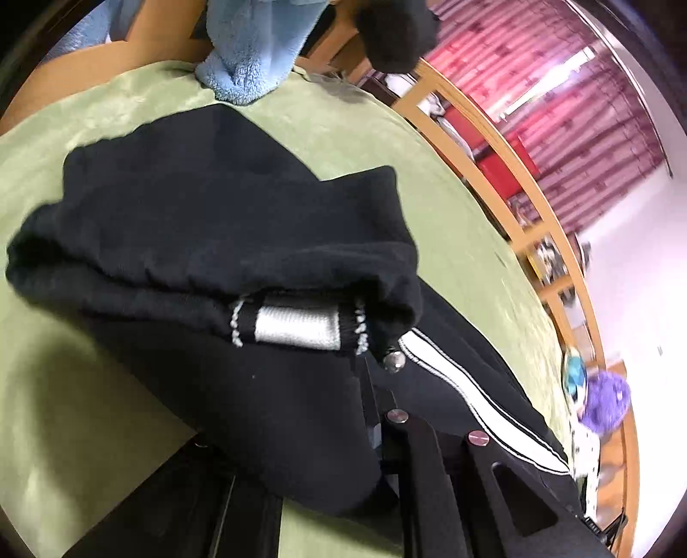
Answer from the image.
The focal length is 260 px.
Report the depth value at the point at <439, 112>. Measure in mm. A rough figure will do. 1430 millimeters
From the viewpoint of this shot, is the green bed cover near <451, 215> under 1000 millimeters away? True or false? true
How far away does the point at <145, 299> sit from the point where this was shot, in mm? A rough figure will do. 84 millimeters
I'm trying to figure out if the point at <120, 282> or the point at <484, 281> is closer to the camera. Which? the point at <120, 282>
